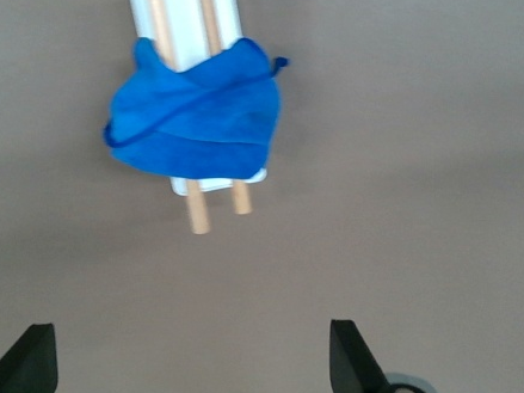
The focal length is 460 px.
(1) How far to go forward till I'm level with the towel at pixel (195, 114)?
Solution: 21 centimeters
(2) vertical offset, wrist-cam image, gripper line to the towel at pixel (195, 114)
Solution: up by 8 centimeters
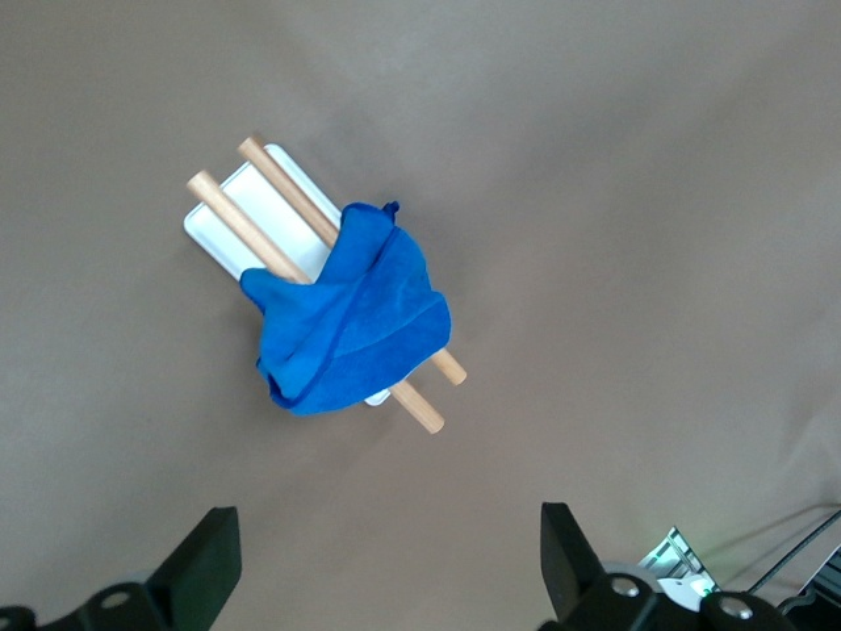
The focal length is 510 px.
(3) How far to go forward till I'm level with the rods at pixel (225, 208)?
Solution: 16 centimeters
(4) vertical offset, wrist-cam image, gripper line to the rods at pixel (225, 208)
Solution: up by 12 centimeters
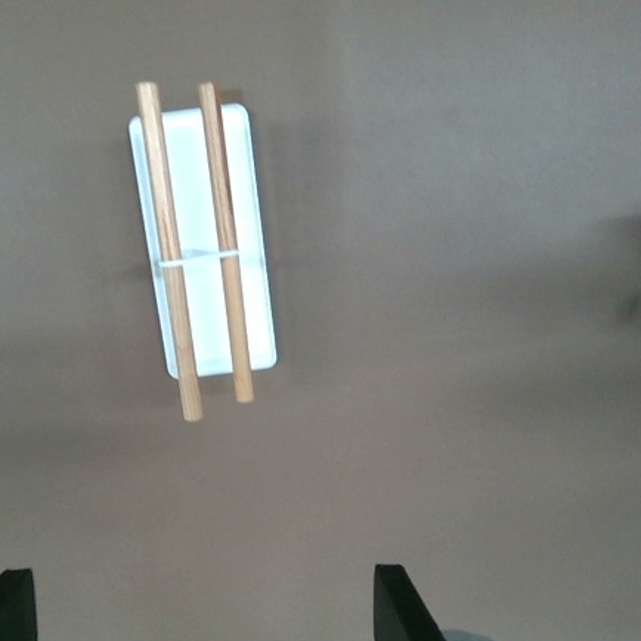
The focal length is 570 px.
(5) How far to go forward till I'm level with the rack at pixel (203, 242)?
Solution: 35 centimeters
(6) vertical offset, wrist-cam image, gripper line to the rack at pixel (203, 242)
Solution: up by 14 centimeters
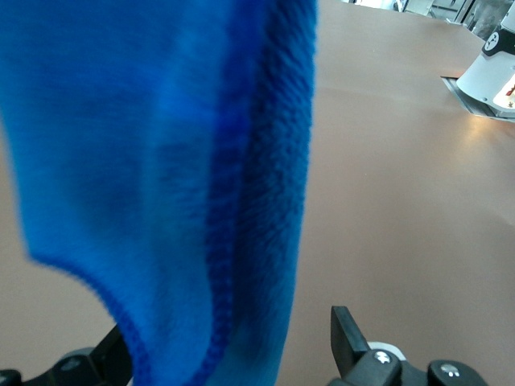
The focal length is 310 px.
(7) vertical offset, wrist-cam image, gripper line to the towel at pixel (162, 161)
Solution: up by 8 centimeters
